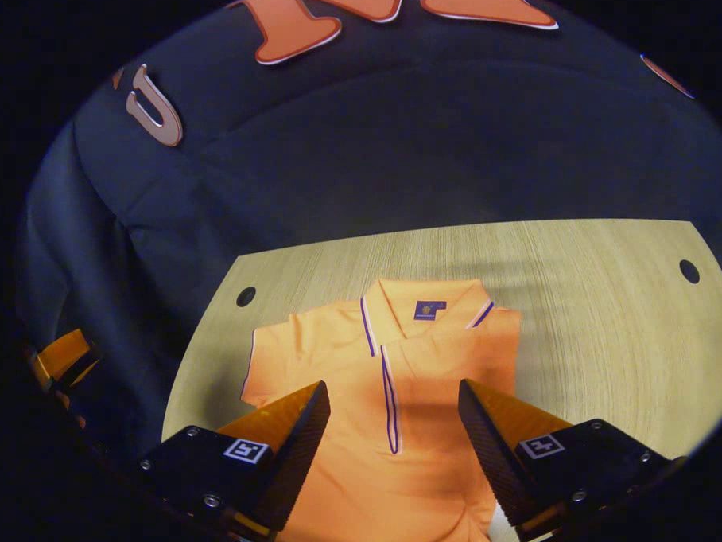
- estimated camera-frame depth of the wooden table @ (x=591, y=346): 0.195m
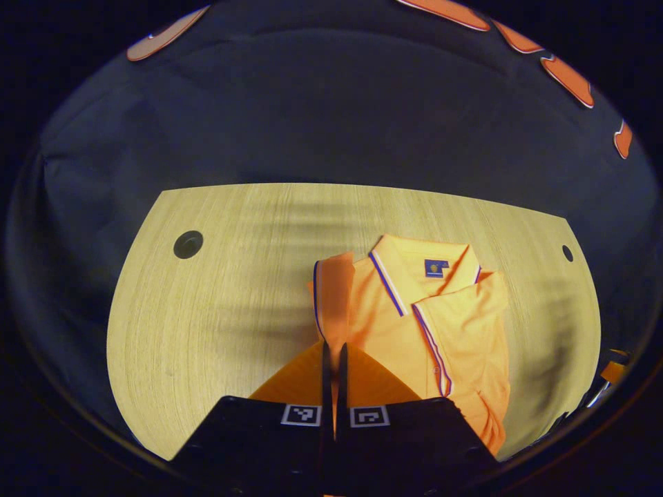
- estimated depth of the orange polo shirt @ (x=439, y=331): 0.234m
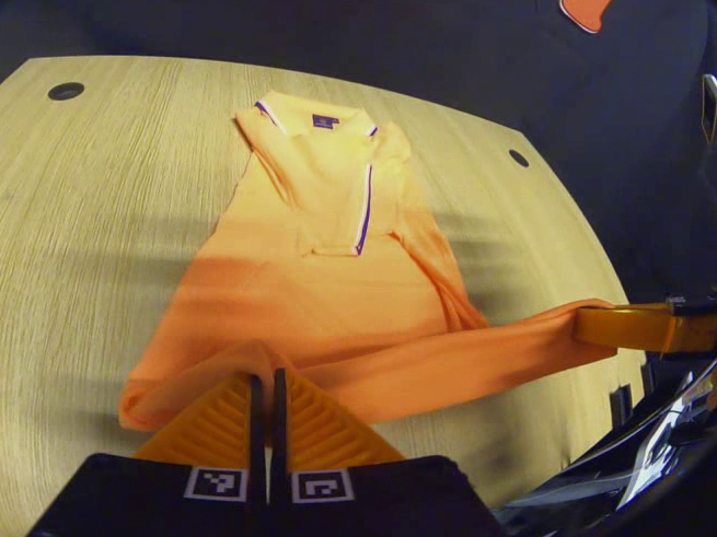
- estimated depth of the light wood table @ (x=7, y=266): 0.183m
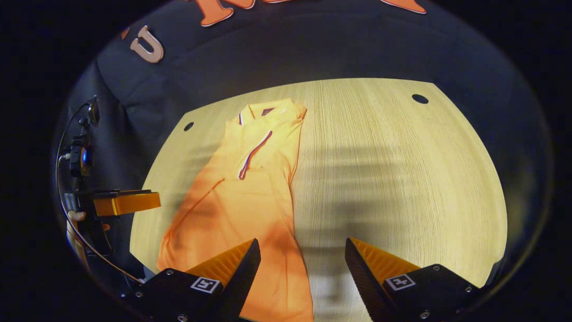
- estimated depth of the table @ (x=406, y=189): 0.238m
